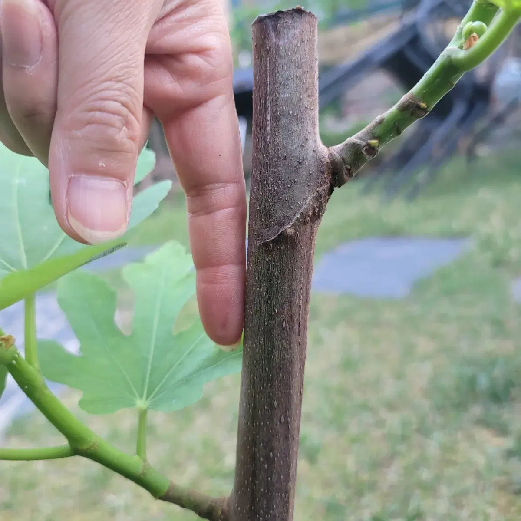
Range to the spot at x=40, y=206?
~539 mm.
What's the range from the camera to the stone stepping stone at x=384, y=265?
~1832 mm.
What is the depth value of the spot at x=215, y=80?
~551 mm.
How much distance lies between the spot at x=274, y=239 and the stone stepping stone at x=384, y=265, point to point?
~1431 mm.
If you stretched a string from the spot at x=215, y=80 straight to the spot at x=40, y=206, how long would it be?
~152 mm.
Compute the depth of the spot at x=259, y=209 in camera coordinates.
~442 mm.
For this image, determine the depth of the spot at x=274, y=239.
~430 mm.
